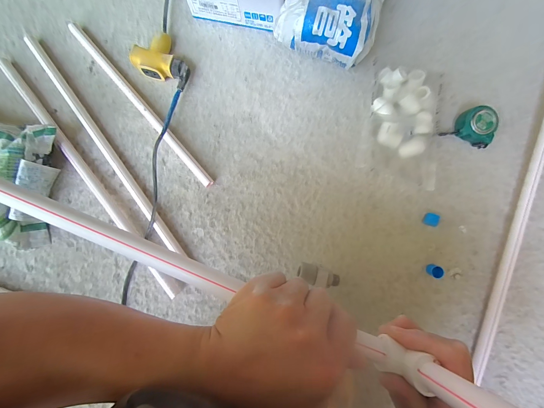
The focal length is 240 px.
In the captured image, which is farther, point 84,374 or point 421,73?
point 421,73

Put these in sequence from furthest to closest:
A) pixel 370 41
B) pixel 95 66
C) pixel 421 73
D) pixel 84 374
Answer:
pixel 95 66 > pixel 421 73 > pixel 370 41 > pixel 84 374

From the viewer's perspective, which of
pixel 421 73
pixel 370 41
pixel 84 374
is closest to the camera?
pixel 84 374

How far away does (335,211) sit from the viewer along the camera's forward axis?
48.8 cm

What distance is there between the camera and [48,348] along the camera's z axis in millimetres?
171

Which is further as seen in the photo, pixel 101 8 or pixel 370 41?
pixel 101 8

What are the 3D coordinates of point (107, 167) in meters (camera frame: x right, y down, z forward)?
(-0.340, -0.075, 0.505)

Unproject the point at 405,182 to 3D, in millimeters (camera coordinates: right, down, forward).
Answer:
(264, -42, 485)

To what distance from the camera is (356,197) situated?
0.48 metres

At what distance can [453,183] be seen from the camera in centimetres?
49.0

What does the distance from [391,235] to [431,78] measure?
0.33 m

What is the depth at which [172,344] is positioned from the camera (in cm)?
19.1

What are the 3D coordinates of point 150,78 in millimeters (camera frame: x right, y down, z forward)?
(-258, -267, 520)

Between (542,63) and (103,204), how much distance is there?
0.94m

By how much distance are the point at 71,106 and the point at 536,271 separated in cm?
98.8

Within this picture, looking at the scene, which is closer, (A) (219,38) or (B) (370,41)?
(B) (370,41)

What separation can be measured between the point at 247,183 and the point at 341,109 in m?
0.25

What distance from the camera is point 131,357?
0.595 ft

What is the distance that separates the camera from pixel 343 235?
483mm

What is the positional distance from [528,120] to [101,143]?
2.846ft

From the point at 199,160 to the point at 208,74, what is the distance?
0.615 feet

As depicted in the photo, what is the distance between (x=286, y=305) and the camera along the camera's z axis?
7.05 inches

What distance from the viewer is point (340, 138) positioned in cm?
50.1
